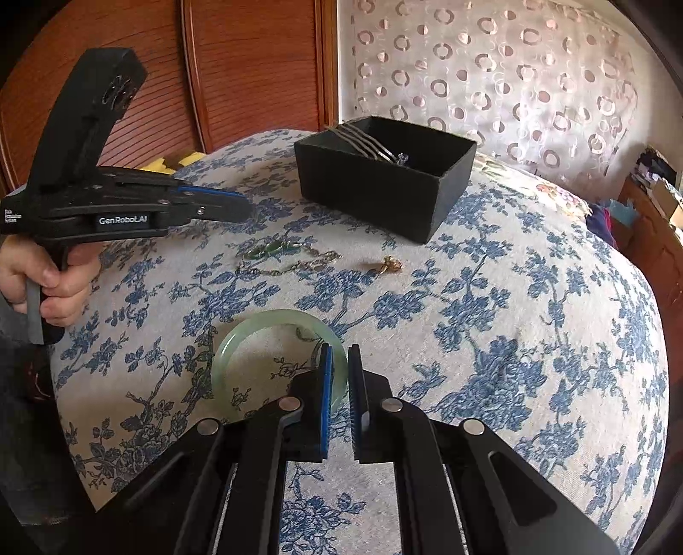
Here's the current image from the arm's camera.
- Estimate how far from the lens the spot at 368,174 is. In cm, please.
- About 17.6 cm.
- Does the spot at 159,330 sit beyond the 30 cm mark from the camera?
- nope
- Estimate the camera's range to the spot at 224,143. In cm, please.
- That's 84.4 cm.
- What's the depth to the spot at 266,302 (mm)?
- Somewhere near 161 mm.
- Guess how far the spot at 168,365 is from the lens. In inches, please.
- I'd say 5.1 in.
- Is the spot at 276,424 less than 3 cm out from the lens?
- nope
